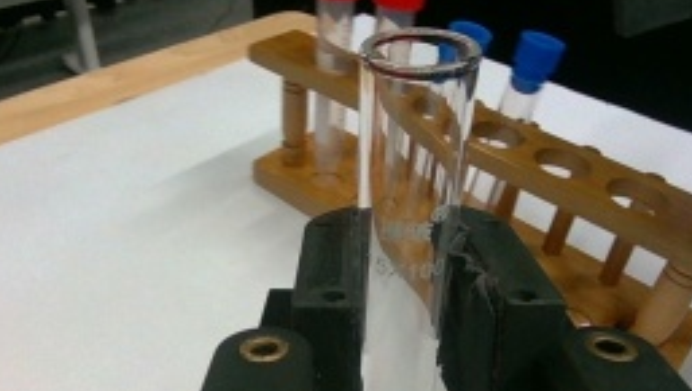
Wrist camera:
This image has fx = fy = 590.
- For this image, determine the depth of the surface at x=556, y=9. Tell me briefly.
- The surface at x=556, y=9 has a depth from the camera of 93.9 cm.
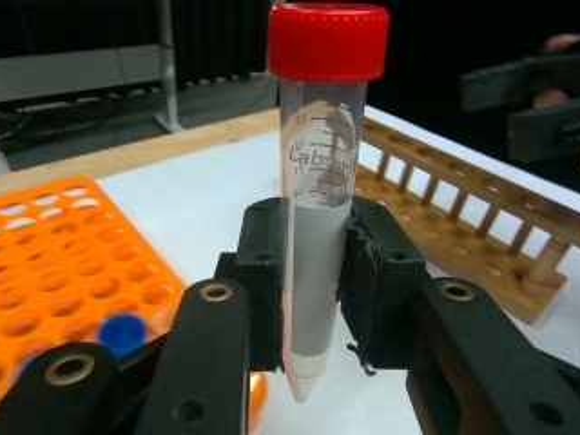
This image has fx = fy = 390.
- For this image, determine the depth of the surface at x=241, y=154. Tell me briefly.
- The surface at x=241, y=154 has a depth from the camera of 48.1 cm.
